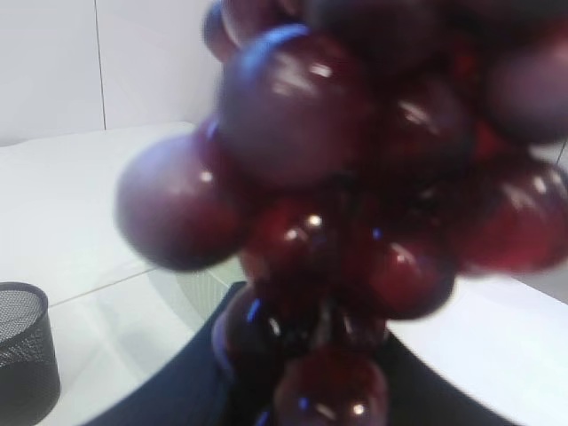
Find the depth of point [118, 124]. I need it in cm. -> About 109.0 cm.
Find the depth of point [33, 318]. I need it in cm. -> About 39.7 cm.
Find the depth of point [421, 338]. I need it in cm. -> About 52.5 cm.
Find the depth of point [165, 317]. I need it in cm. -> About 51.5 cm.
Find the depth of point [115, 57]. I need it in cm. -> About 101.9 cm.
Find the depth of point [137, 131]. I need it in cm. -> About 108.5 cm.
